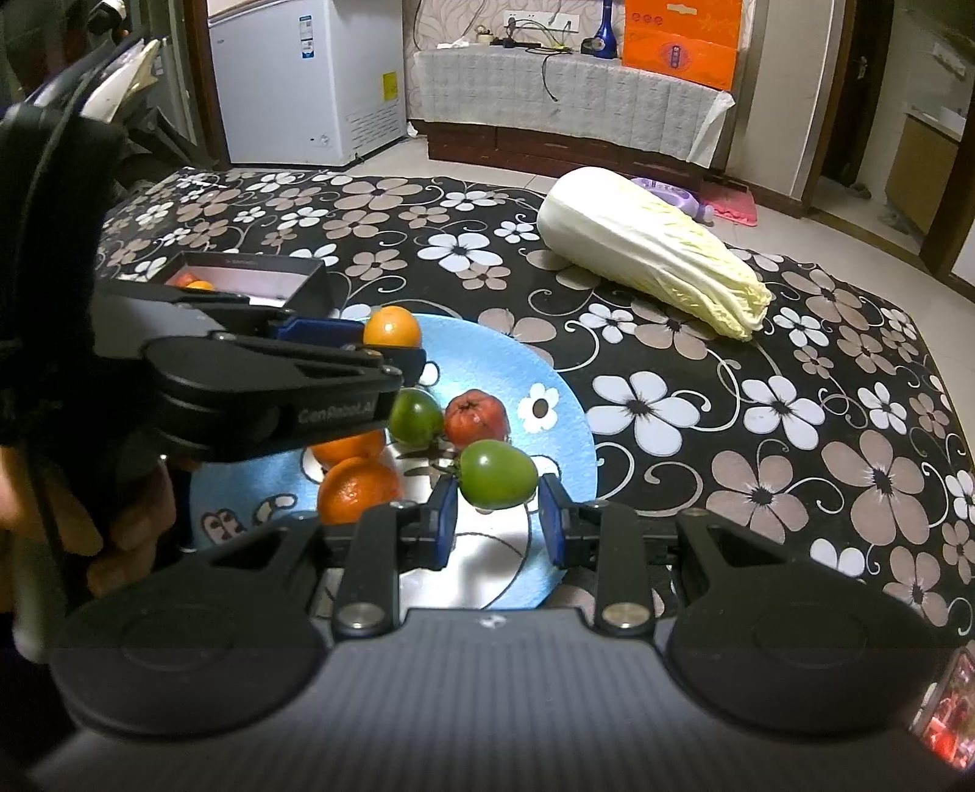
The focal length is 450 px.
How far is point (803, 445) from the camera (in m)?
0.253
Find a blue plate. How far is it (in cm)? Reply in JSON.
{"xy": [499, 565], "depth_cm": 19.9}
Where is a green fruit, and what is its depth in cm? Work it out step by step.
Location: (499, 477)
Opposite edges: (495, 439), (500, 509)
Apparent size = √((500 − 495)² + (509 − 439)²) = 70 px
True size ≈ 2.3 cm
Distance = focal length × true size / apparent size = 450 × 2.3 / 70 = 14.8 cm
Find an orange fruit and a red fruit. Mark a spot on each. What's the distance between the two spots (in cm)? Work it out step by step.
Orange fruit: pixel (390, 325), depth ≈ 22.3 cm
Red fruit: pixel (475, 416), depth ≈ 22.2 cm
Offset across the image ≈ 6.2 cm
Depth offset = 22.3 − 22.2 = 0.1 cm
Total distance = √(offset across the image² + depth offset²) = √(6.2² + 0.1²) = 6.2 cm
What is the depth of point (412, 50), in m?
1.814
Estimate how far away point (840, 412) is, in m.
0.273
